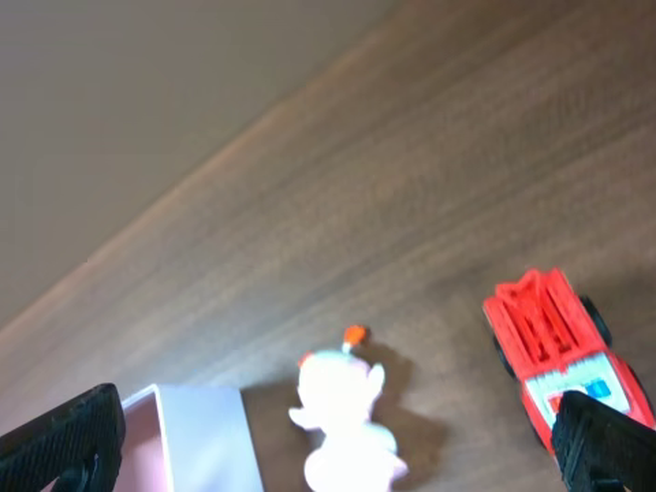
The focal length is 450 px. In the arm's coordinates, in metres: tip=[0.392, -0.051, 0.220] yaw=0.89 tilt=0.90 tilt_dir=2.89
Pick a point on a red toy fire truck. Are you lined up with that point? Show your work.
Red toy fire truck: pixel (551, 339)
Spot straight below the gripper: (509, 412)
Gap right in the image ≈ 0.034 m
Gap up in the image ≈ 0.034 m
Image right, in the arm's axes = (cos(yaw), sin(yaw)) = (cos(0.89), sin(0.89)) = (0.629, 0.777)
Image up, in the arm's axes = (-sin(yaw), cos(yaw)) = (-0.777, 0.629)
Move = gap right × image right + gap up × image up = 0.034 × (0.629, 0.777) + 0.034 × (-0.777, 0.629) = (-0.005, 0.048) m
Goal = tip + move = (0.392, -0.051) + (-0.005, 0.048) = (0.387, -0.003) m
Distance to move = √((-0.005)² + 0.048²) = 0.048 m
Lined up (within 0.02 m)? 0.048 ≥ 0.02, so no
